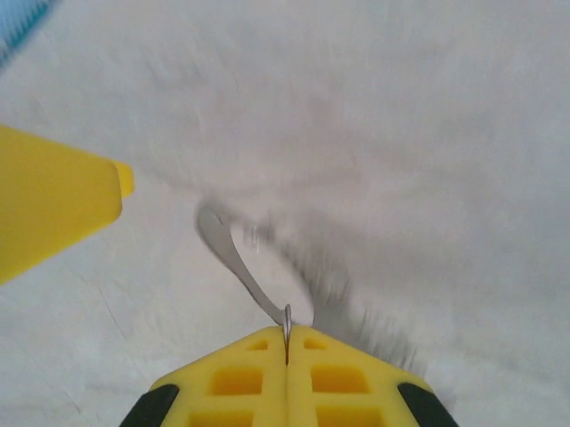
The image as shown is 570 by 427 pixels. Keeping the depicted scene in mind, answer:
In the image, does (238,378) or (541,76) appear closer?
(238,378)

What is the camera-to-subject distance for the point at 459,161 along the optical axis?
0.268m

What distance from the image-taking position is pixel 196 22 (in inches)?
15.99

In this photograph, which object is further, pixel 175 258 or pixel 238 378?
pixel 175 258

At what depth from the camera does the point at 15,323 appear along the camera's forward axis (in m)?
0.334

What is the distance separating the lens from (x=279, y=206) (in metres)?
0.298

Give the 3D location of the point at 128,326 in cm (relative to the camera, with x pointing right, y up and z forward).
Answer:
(-13.1, -9.6, 30.0)

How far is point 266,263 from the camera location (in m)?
0.284

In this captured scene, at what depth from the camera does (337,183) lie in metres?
0.290

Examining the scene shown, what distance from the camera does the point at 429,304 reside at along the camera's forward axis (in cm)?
24.1

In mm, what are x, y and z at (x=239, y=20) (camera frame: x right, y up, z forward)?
(-47, 218, 388)

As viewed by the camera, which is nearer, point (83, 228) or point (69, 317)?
point (83, 228)

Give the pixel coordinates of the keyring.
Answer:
[233, 254]

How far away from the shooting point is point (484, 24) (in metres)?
0.301

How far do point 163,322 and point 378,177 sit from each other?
21.4 centimetres

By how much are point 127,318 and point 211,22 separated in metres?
0.331

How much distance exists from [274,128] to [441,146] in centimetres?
14.4

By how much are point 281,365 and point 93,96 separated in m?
0.445
